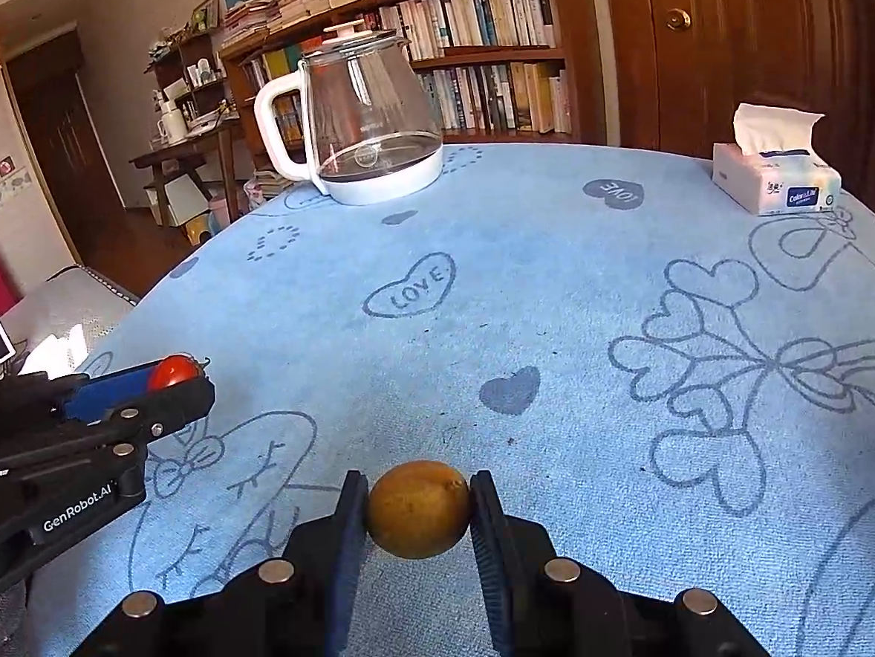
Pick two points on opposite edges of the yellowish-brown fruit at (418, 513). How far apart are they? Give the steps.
True size ≈ 2.6 cm
Endpoints: (418, 460), (418, 559)
Size in pixels = 559 - 460 = 99 px
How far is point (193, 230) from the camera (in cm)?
278.1
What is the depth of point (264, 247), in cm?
43.8
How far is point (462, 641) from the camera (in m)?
0.151
